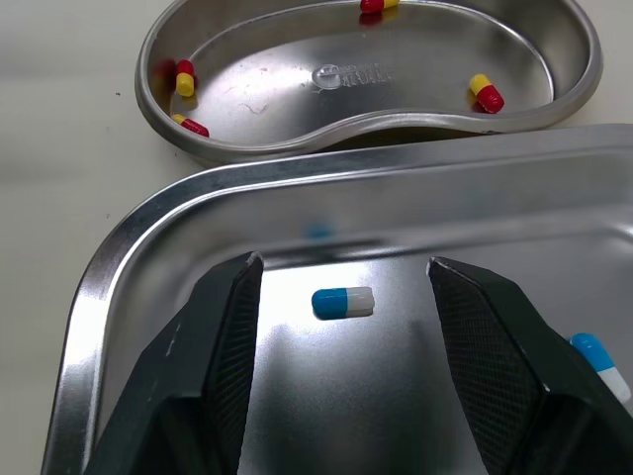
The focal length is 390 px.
From one end to the other, the blue-white capsule is roughly 2.1cm.
From the viewpoint of this photo, the blue-white capsule is 12.6cm away.
